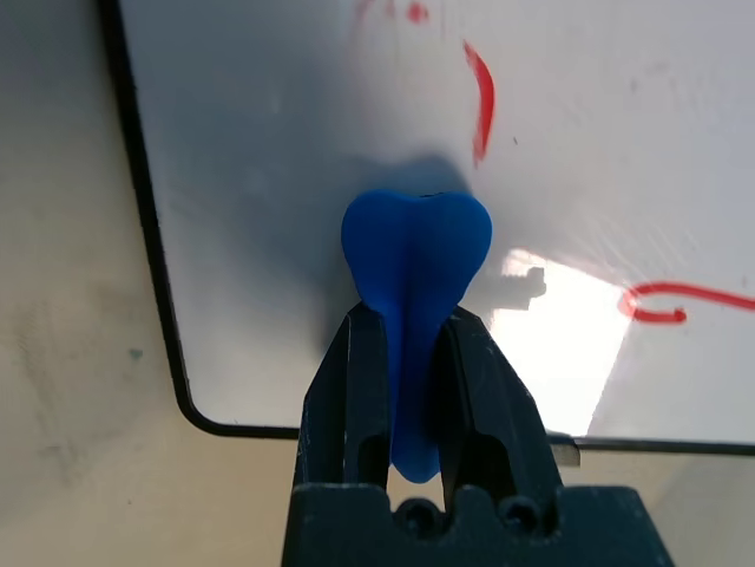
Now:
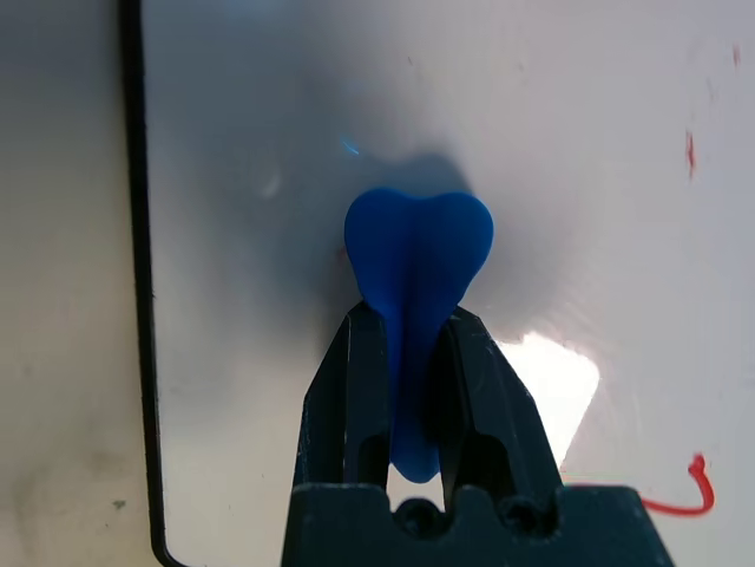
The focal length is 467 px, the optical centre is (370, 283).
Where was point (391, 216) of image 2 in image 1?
moved
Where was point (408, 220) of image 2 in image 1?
moved
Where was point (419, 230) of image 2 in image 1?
moved
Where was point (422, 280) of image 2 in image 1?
moved
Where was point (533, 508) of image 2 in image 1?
on the gripper
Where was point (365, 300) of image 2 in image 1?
on the gripper
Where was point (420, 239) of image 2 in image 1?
moved
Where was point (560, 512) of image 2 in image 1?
on the gripper
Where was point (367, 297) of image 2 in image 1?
on the gripper
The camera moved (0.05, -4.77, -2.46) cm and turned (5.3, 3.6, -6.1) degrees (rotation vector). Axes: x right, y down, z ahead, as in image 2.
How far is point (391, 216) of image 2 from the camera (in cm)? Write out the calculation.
Same point in image 1: it moved, so can't triangulate
Depth by eye ≈ 10.9 cm
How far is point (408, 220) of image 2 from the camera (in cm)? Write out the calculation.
Same point in image 1: it moved, so can't triangulate
Depth by eye ≈ 10.9 cm
